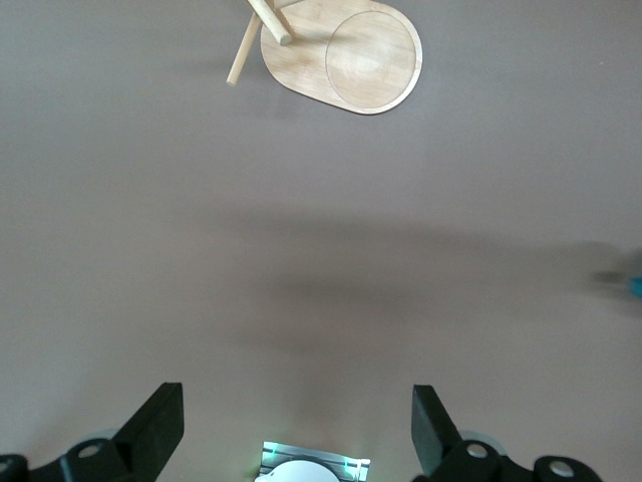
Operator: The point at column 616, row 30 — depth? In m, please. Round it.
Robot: 0.48 m
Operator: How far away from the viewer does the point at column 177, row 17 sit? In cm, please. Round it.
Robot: 53 cm
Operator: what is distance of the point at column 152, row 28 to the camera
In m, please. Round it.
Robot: 0.54 m
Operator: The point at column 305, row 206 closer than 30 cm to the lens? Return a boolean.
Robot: false
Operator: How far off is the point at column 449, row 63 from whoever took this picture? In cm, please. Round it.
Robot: 51 cm
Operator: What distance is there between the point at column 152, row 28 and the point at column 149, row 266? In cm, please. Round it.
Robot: 35 cm
